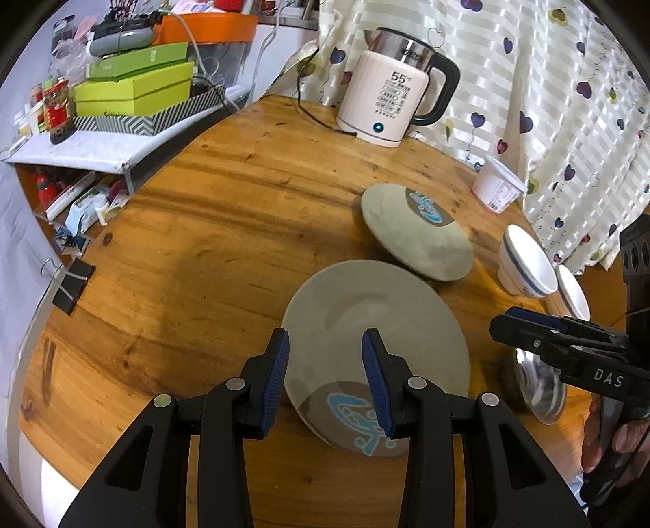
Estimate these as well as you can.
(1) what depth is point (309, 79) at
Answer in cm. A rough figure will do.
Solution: Approximately 51 cm.
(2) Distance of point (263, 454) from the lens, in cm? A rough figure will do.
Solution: It's 12 cm away.
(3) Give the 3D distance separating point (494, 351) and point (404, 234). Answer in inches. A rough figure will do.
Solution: ~6 in
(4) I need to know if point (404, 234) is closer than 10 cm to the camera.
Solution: No
